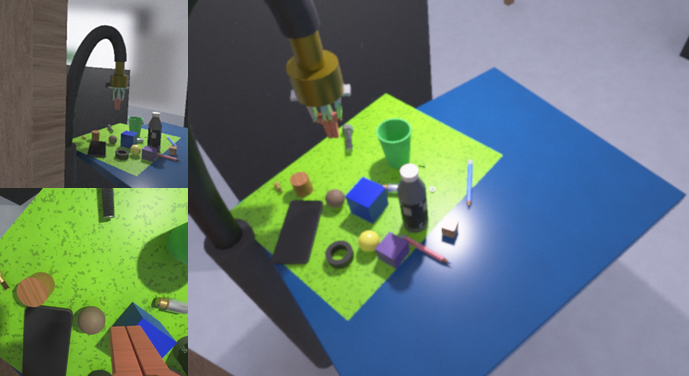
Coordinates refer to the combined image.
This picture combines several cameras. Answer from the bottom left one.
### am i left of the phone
no

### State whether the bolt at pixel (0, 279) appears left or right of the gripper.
left

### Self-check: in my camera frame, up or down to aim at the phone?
down

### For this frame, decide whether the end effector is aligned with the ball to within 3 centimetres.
no

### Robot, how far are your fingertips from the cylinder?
14.1 centimetres

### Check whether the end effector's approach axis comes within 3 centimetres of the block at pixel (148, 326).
no

